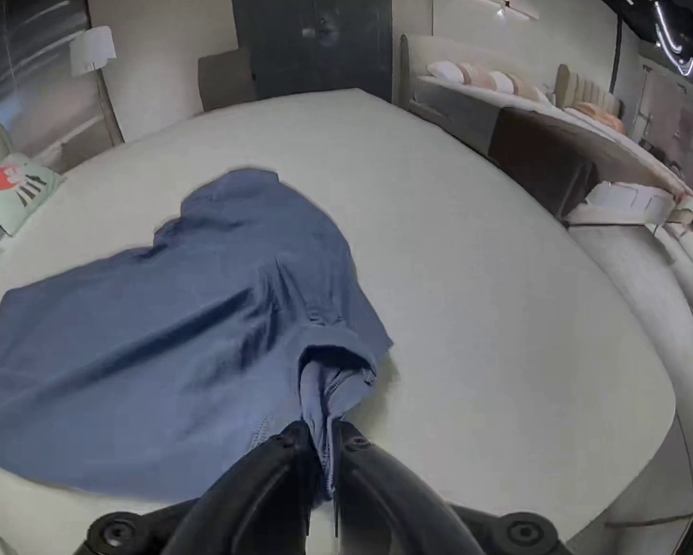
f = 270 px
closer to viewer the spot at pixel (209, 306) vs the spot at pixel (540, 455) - The spot at pixel (540, 455).
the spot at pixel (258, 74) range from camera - 210.0 cm.
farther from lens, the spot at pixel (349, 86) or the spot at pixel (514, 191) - The spot at pixel (349, 86).
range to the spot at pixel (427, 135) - 58.1 cm.
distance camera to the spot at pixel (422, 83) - 211.7 cm.
